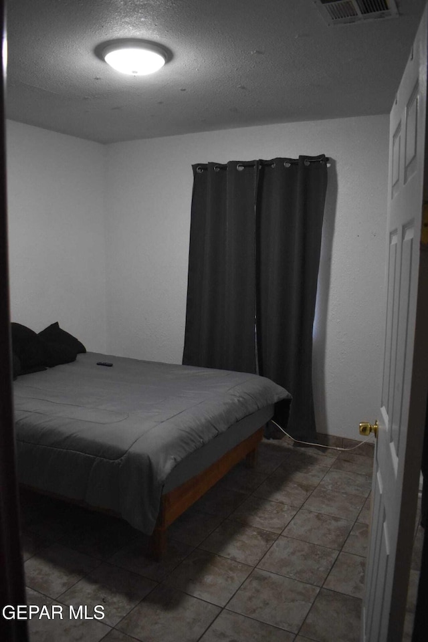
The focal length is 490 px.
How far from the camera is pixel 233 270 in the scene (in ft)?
13.9

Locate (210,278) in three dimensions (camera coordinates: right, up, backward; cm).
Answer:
(-3, 38, -438)

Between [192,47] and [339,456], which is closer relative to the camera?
[192,47]

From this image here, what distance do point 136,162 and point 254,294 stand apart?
6.00 feet

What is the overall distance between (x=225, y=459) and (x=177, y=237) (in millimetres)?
2314

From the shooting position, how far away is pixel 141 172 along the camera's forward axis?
15.7 ft

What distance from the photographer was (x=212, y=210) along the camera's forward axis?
4316 mm

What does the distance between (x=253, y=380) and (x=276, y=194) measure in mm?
1562

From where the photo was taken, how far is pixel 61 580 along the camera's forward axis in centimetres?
235

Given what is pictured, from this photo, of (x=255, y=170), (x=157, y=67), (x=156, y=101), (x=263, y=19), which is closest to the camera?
(x=263, y=19)

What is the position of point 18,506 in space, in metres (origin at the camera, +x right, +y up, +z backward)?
(-0.30, -0.28, -0.75)

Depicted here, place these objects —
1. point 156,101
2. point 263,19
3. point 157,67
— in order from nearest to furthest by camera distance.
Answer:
point 263,19
point 157,67
point 156,101

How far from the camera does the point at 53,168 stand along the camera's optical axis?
445 cm

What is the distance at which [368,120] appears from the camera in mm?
3740

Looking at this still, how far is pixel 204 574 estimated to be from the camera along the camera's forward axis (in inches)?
95.0

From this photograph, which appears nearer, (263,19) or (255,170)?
(263,19)

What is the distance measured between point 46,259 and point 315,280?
7.88 feet

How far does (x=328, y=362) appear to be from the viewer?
4062mm

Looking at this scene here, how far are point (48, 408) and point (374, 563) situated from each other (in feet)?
6.31

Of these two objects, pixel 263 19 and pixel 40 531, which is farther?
pixel 40 531

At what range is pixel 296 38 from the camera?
2.37 metres

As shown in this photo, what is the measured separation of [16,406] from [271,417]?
1.82m

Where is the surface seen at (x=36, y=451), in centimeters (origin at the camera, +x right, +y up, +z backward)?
(-93, -68, -258)
